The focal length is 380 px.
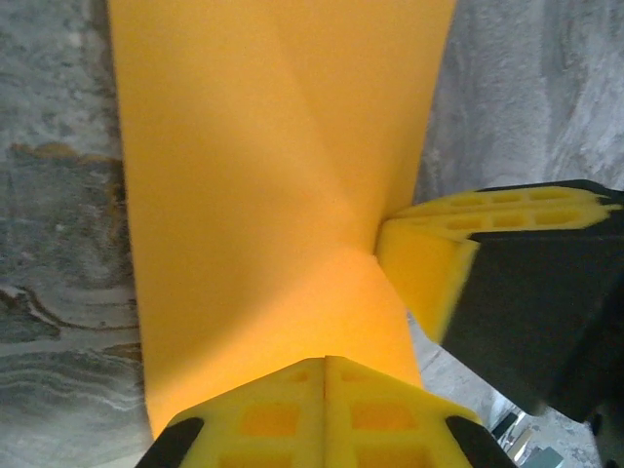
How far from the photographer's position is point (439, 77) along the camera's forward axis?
123 mm

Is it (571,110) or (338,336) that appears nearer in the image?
(338,336)

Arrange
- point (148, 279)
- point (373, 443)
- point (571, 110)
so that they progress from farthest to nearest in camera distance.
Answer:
point (571, 110), point (148, 279), point (373, 443)

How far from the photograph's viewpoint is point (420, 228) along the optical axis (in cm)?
11.5

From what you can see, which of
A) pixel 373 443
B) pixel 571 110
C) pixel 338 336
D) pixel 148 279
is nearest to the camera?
pixel 373 443

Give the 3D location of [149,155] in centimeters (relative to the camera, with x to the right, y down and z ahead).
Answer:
(-3.1, -1.5, 7.1)

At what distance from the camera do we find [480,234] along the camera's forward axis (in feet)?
0.335

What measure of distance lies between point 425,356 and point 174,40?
194 millimetres

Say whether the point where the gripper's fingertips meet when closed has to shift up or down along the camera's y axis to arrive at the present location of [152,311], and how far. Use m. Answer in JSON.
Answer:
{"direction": "up", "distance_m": 0.018}

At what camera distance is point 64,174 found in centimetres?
6.3

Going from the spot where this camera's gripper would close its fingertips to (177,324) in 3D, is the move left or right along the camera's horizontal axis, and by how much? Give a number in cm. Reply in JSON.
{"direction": "left", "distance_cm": 3.4}

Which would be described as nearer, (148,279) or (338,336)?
(148,279)

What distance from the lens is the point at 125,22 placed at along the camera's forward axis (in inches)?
2.39

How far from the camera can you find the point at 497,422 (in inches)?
18.10

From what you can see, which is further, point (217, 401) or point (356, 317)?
point (356, 317)

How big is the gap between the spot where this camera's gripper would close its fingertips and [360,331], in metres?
0.058

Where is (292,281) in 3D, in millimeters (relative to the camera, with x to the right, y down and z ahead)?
(-7, 13, 111)

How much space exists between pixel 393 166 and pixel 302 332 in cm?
6.1

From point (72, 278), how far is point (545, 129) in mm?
225

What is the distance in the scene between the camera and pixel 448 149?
0.472ft

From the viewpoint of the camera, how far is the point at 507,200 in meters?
0.125

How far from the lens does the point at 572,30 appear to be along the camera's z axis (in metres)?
0.181

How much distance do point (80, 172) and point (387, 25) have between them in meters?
0.081

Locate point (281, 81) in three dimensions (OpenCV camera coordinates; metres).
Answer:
(-0.008, -0.034, 0.084)

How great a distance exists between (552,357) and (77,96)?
0.394 ft

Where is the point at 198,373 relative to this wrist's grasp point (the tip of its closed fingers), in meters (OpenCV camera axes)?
(-0.032, 0.001, 0.006)

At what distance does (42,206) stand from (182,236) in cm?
2.6
